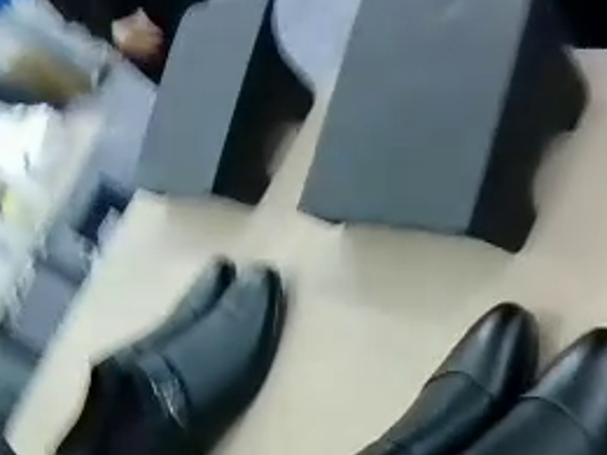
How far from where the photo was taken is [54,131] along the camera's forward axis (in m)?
2.167

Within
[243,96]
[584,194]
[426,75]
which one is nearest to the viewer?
[584,194]

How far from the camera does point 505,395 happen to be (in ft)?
1.730

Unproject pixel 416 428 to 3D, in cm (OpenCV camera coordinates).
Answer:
(7.2, 12.4, 51.8)

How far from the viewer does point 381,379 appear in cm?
66.5

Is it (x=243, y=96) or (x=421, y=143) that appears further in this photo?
(x=243, y=96)

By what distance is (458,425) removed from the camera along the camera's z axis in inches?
20.20

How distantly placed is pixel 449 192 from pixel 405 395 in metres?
0.157

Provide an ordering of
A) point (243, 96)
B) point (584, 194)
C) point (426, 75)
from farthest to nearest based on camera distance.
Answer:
1. point (243, 96)
2. point (426, 75)
3. point (584, 194)

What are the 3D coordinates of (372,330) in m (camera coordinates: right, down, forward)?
(0.058, 0.085, 0.703)

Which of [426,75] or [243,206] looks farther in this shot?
[243,206]

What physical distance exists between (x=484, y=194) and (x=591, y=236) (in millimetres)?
84

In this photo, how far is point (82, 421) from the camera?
2.541 feet

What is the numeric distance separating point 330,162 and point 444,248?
0.425 ft

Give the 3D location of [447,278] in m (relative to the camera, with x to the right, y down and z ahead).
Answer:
(0.115, 0.039, 0.675)

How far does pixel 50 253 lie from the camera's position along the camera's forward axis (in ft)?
6.669

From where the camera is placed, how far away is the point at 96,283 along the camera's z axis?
1.149 metres

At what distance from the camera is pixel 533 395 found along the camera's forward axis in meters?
0.496

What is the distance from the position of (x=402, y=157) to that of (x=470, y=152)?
0.232 feet

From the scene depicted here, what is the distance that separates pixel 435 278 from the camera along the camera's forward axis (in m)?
0.683

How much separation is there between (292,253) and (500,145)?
0.297 meters
